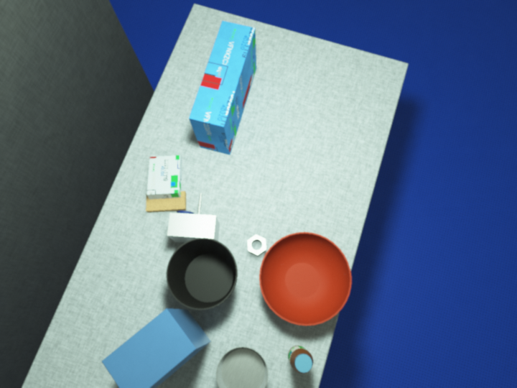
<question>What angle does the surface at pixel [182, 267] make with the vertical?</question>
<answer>roughly 11 degrees</answer>
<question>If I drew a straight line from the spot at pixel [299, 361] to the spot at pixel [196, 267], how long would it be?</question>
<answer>roughly 0.300 m</answer>
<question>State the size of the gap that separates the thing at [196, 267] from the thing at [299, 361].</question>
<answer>roughly 0.157 m</answer>
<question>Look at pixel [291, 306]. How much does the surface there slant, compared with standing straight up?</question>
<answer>roughly 48 degrees</answer>
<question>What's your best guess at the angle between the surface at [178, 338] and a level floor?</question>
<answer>roughly 0 degrees</answer>
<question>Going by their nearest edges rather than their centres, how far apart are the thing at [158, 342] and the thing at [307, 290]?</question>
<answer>roughly 0.138 m</answer>
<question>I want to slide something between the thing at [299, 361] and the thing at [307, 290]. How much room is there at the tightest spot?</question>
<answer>roughly 0.041 m</answer>
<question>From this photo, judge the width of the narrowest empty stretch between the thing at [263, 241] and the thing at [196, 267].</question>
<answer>roughly 0.043 m</answer>
